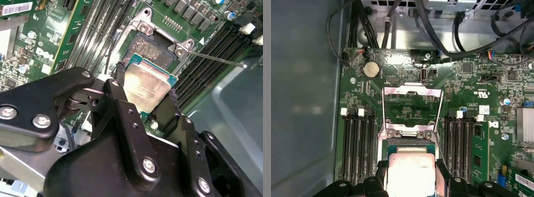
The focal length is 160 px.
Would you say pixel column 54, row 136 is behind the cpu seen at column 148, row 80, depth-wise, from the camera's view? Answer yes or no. No
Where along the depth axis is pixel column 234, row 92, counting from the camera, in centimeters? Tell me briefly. Looks like 17.7 cm.
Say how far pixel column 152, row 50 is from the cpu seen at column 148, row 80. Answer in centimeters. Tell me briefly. Somewhere around 5.4 cm.
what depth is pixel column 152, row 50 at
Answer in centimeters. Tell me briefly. Close to 17.8 cm.
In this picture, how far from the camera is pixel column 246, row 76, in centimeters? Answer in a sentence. That's 17.4 cm.
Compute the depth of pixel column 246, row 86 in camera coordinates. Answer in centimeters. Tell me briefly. 16.9 cm, roughly.
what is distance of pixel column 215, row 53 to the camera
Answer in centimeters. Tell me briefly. Roughly 17.7 cm from the viewpoint.
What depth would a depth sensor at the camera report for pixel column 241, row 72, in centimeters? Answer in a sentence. The camera is 18.3 cm from pixel column 241, row 72.
